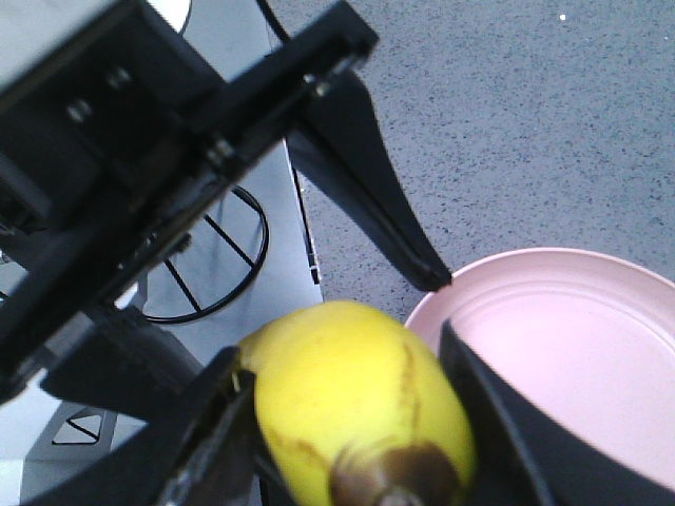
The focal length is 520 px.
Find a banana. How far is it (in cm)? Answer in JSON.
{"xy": [364, 422], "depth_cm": 8.4}
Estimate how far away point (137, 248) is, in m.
0.155
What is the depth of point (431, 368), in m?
0.097
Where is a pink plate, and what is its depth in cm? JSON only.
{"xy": [573, 326], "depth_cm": 32.0}
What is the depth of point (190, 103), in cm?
13.8
